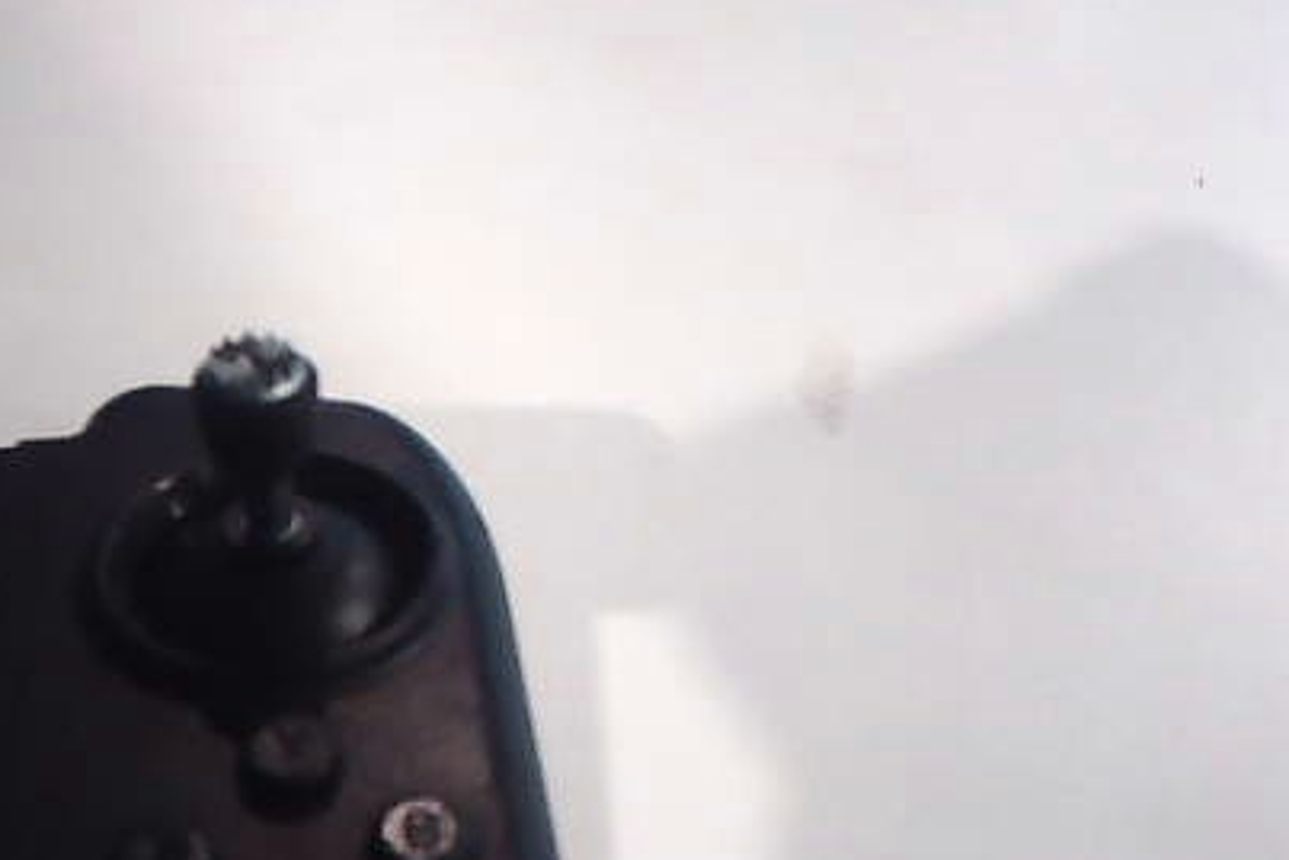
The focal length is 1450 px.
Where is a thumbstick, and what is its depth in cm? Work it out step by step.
Pixel: (257, 385)
Endpoints: (255, 337), (255, 551)
Span in the image = 551 - 337 = 214 px
Physical span ≈ 1.7 cm
Distance = focal length * physical span / span in the image = 1450 * 1.7 / 214 = 11.5 cm
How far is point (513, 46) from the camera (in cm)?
25.0
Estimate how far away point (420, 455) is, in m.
0.133
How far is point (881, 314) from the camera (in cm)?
21.1
